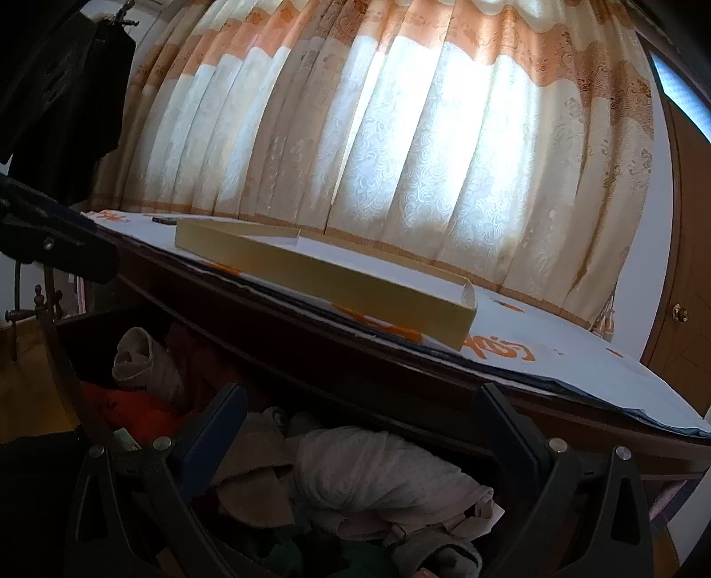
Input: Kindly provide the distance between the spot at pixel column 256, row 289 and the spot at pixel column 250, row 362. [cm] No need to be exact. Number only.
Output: 5
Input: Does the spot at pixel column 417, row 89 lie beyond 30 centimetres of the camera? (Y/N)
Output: Y
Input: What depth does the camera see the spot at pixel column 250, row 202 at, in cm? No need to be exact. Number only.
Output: 78
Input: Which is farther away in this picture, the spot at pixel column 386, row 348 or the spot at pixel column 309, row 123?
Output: spot at pixel column 309, row 123
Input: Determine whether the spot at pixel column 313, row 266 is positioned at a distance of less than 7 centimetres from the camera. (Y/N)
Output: N
